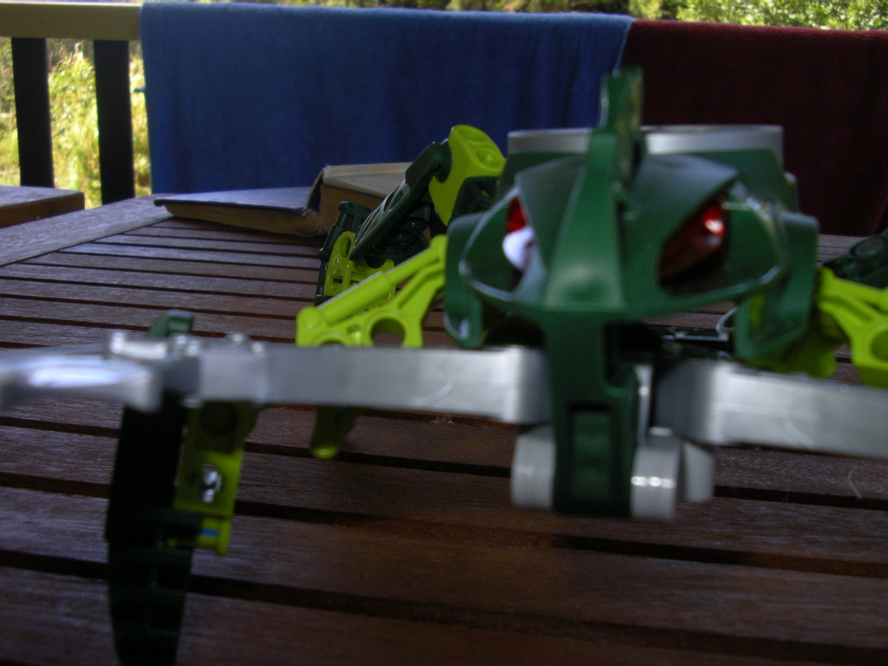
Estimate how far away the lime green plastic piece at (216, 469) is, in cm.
15.4
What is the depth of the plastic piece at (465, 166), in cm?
25.7
